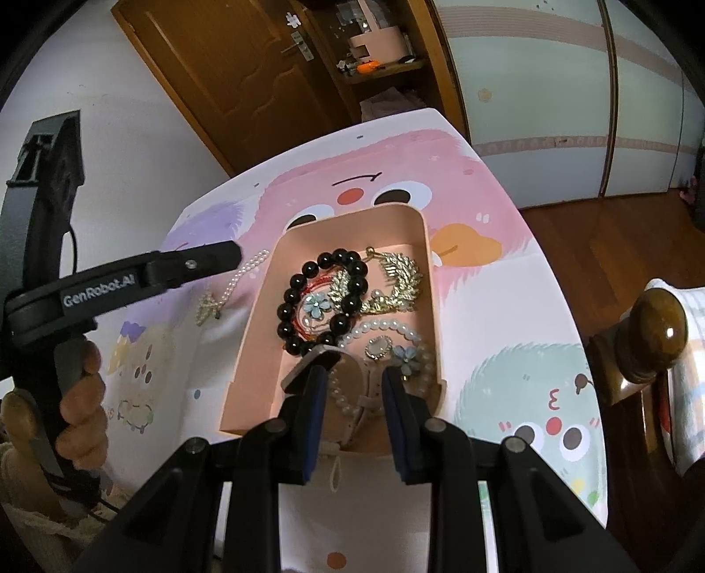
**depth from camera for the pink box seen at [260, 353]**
It's roughly 18.9 cm from the lens.

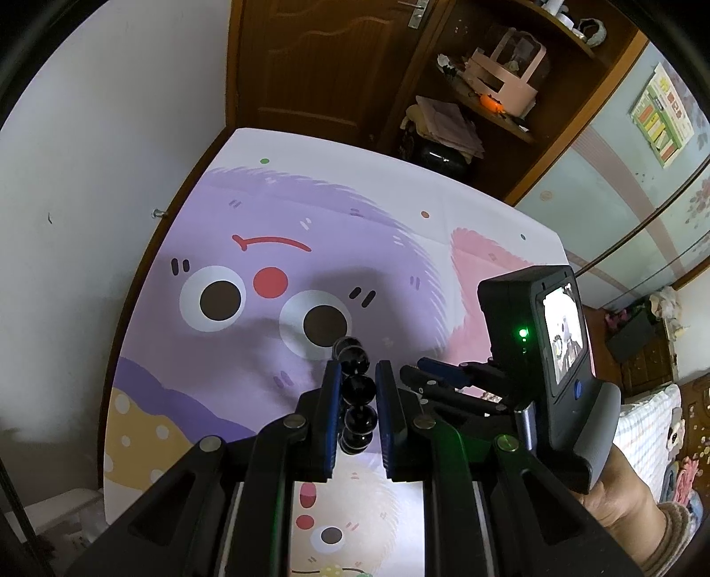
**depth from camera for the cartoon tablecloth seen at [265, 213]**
It's roughly 28.6 cm from the lens.

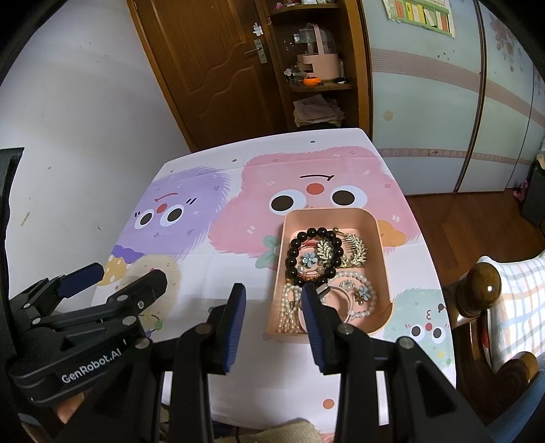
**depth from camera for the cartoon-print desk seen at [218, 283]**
It's roughly 30.4 cm from the lens.

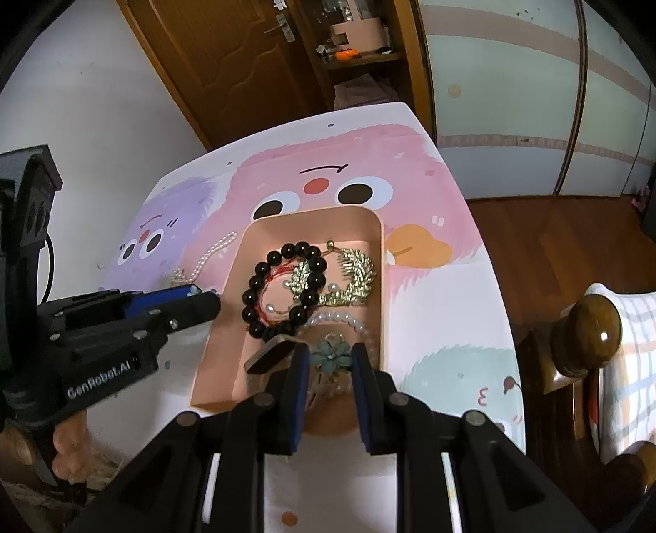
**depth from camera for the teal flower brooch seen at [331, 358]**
It's roughly 11.9 cm from the lens.

